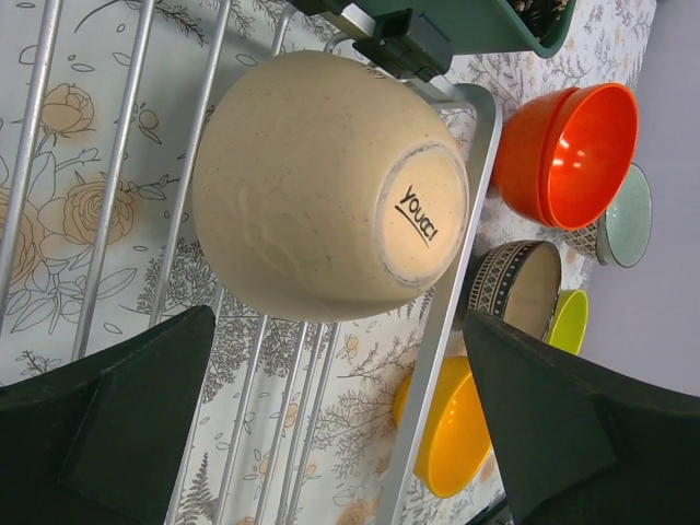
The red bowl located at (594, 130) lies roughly 12 inches from the fingertips.
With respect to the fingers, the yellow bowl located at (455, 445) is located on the right.
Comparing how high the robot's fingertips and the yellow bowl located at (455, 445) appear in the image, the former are higher.
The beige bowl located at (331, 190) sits 2 inches from the gripper's fingertips.
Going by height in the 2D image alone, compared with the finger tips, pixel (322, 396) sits lower.
